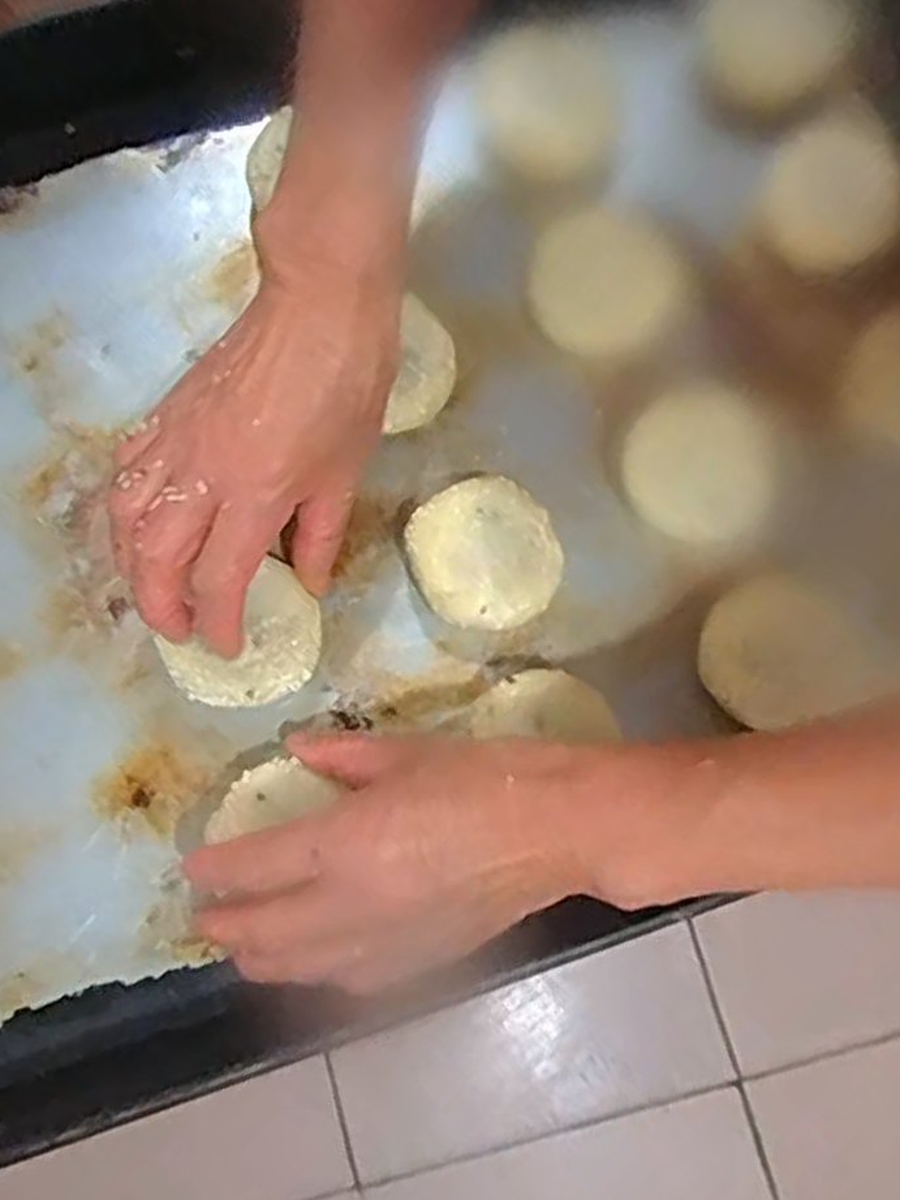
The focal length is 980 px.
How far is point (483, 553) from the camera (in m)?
0.375
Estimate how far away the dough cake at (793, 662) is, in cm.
37.9
